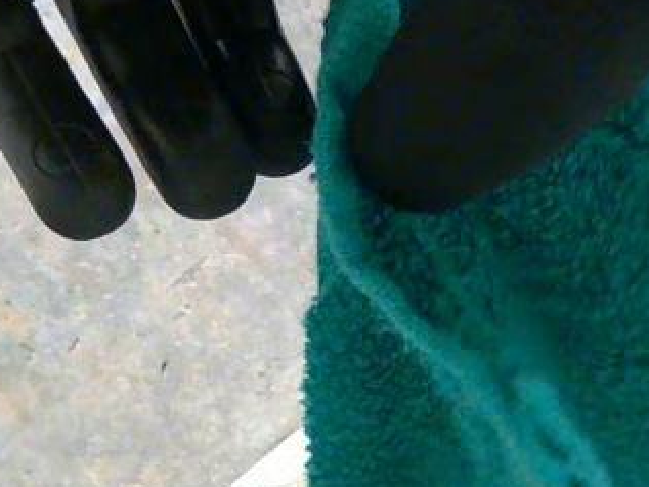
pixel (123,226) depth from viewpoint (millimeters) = 577
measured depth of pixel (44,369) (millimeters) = 560
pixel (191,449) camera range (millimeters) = 584
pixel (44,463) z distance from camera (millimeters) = 558
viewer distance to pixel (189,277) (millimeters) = 588
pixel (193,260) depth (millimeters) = 589
